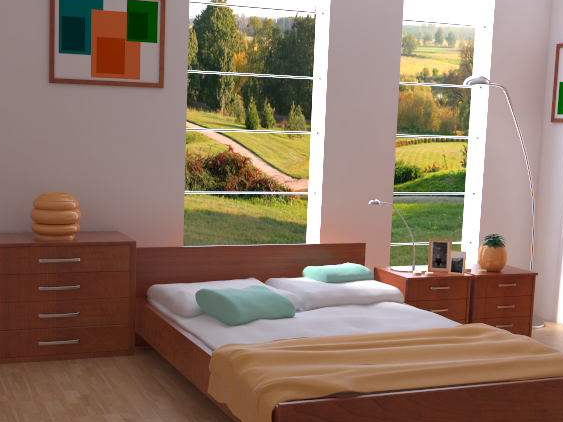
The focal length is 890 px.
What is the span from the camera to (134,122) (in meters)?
5.00

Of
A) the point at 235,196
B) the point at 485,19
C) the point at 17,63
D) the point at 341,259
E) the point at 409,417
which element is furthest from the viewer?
the point at 235,196

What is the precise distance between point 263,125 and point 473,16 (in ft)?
6.70

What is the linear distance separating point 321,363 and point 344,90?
2.42m

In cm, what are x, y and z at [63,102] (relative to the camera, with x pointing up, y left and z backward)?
(59, 120, -483)

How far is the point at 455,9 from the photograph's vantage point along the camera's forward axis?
7.73 m

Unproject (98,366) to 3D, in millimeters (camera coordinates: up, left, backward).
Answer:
(-794, 934, -4472)

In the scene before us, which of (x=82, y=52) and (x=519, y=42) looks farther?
(x=519, y=42)

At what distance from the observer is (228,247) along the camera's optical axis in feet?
16.5

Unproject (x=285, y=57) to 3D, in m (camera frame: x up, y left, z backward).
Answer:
(1.29, -0.03, -7.53)

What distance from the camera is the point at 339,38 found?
546 centimetres

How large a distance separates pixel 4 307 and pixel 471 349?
7.52ft

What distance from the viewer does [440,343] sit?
153 inches

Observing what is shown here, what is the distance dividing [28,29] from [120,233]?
3.96ft

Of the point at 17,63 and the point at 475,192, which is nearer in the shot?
the point at 17,63

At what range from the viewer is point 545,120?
6.13 meters

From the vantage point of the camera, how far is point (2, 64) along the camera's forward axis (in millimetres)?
4673

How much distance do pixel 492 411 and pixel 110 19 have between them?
9.57ft

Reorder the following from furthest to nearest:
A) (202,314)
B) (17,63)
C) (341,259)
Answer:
1. (341,259)
2. (17,63)
3. (202,314)

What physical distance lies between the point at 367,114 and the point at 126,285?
1929 millimetres

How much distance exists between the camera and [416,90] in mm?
7766

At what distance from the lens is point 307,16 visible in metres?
7.54
